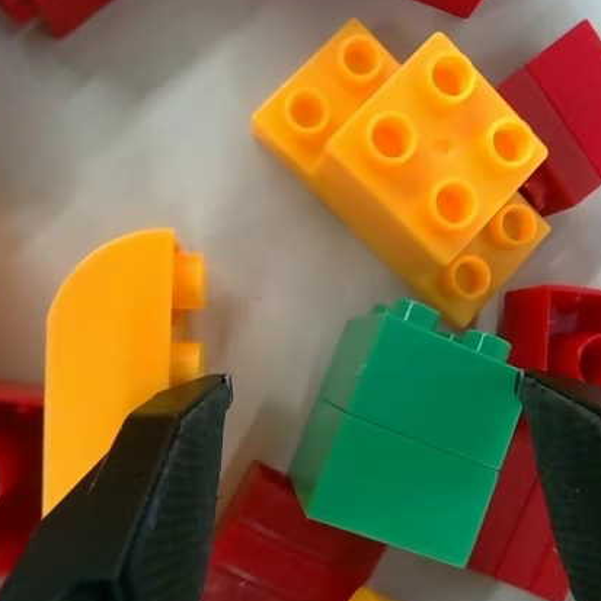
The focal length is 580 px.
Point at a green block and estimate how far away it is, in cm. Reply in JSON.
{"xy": [440, 387], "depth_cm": 10.4}
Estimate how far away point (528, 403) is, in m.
0.101
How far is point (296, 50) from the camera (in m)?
0.117
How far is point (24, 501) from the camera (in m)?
0.098
